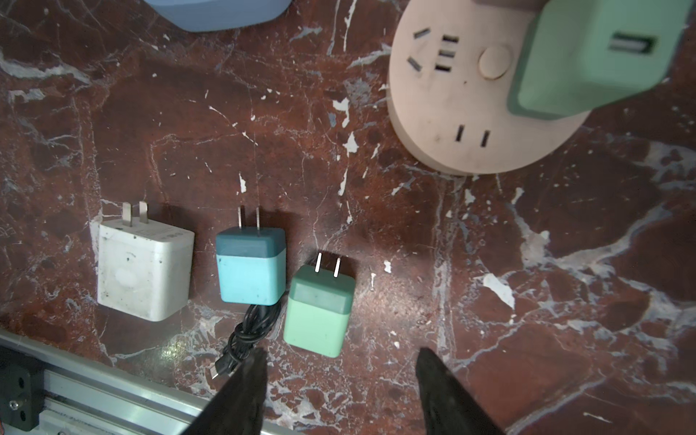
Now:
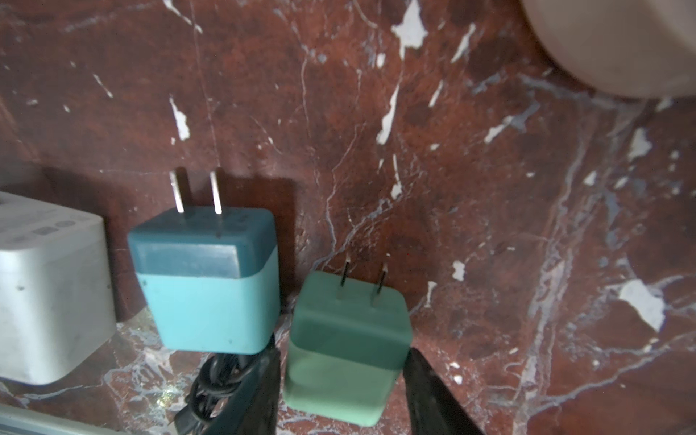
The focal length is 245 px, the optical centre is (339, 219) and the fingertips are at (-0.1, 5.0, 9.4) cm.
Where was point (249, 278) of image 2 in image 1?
[271, 258]
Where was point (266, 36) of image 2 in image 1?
[286, 147]
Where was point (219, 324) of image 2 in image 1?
[253, 285]
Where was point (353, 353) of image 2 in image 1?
[322, 304]
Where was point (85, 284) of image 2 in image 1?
[182, 268]
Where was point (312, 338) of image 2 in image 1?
[302, 295]
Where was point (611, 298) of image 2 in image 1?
[479, 285]
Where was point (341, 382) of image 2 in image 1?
[316, 323]
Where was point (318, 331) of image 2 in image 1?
[305, 291]
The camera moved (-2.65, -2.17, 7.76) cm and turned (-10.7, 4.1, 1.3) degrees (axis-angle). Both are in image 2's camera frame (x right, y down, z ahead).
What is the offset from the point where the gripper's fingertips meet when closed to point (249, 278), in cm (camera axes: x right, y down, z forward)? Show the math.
Same point in image 1: (271, 258)
Lens distortion: small
With the camera's turn undone = (271, 258) rotated by (10.7, -4.1, -1.3) degrees = (253, 214)
Shift in y = 214 - 278 = -64 px
Pixels from centre = 214 - 219 = -5 px
Depth = (focal length * move down - pixels from centre * move ahead) / shift = (245 * (-2.17) - (-5) * 7.76) / (-64) = (-531.65 - (-38.8)) / (-64) = -492.85 / (-64) = 7.7 cm
Right of the camera ~ -2.8 cm
Down from the camera ~ 1.7 cm
Offset = (right, down, depth) - fingertips = (-2.8, 1.7, 7.7) - (-0.1, 5.0, 9.4) = (-2.7, -3.3, -1.7) cm
Between the fingers? no
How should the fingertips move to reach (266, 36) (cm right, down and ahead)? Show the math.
Same point in image 1: (286, 147)
Lens distortion: small
With the camera's turn undone = (286, 147) rotated by (10.7, -4.1, -1.3) degrees = (260, 93)
Shift in y = 93 - 36 = 57 px
Pixels from centre = 93 - 219 = -126 px
Depth = (focal length * move down - pixels from centre * move ahead) / shift = (245 * (-2.17) - (-126) * 7.76) / 57 = (-531.65 - (-977.76)) / 57 = 446.11 / 57 = 7.8 cm
Right of the camera ~ -2.3 cm
Down from the camera ~ -5.5 cm
Offset = (right, down, depth) - fingertips = (-2.3, -5.5, 7.8) - (-0.1, 5.0, 9.4) = (-2.2, -10.5, -1.6) cm
Between the fingers? no
